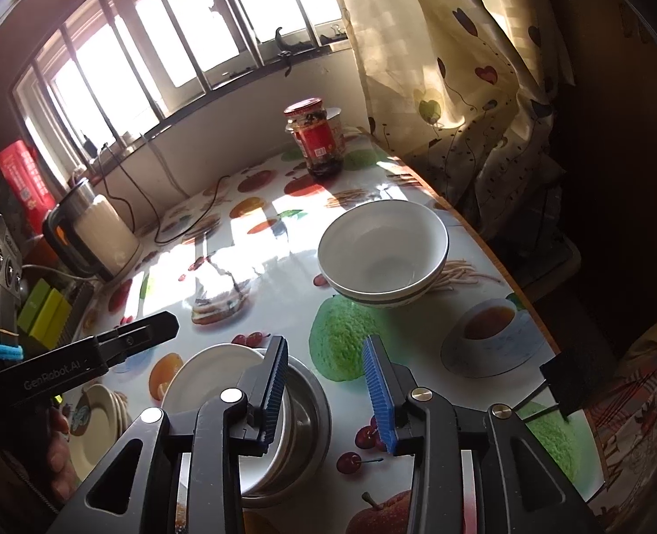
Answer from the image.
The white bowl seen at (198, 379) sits 17.5 cm from the camera.
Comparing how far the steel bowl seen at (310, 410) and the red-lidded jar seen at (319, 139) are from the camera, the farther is the red-lidded jar.
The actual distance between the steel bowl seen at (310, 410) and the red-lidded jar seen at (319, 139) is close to 38.3 cm.
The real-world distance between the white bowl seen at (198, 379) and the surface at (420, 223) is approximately 22.6 cm.
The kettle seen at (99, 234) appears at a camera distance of 41.9 cm.
